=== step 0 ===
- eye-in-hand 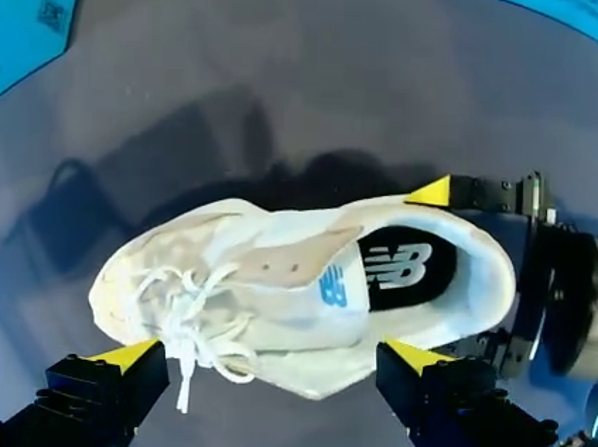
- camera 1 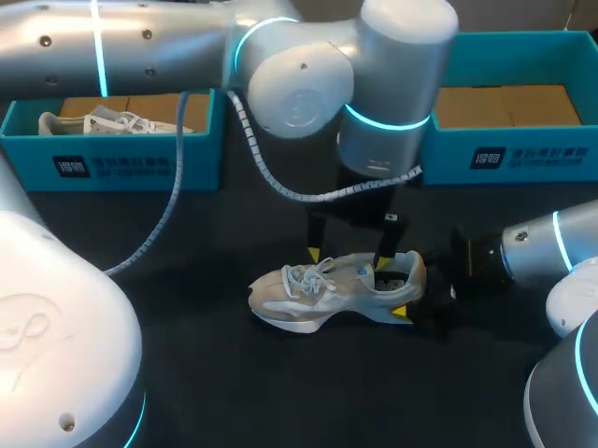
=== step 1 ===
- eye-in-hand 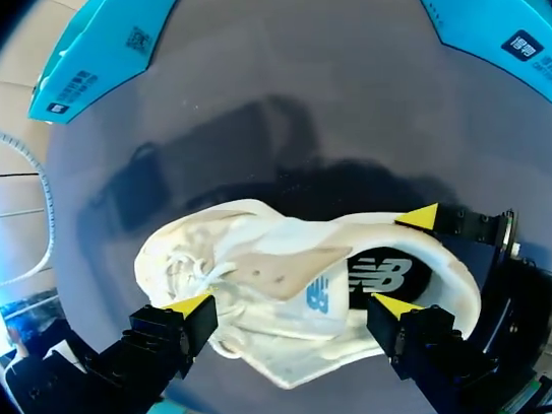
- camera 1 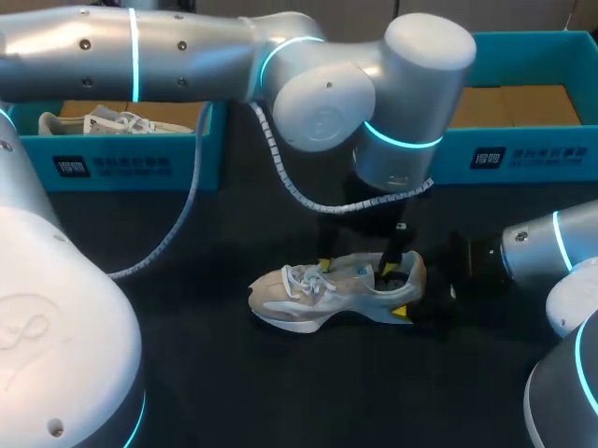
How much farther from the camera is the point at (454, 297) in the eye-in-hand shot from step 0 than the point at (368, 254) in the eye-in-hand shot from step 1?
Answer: 2.3 centimetres
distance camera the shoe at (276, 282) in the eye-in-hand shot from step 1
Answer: 9.8 centimetres
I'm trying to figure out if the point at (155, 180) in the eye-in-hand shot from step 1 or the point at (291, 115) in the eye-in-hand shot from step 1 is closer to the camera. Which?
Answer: the point at (291, 115) in the eye-in-hand shot from step 1
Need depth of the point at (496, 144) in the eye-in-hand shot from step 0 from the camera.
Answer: 22.1 centimetres
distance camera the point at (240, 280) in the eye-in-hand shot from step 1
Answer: 10.7 centimetres
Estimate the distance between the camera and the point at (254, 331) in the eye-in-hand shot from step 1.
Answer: 12.1 centimetres
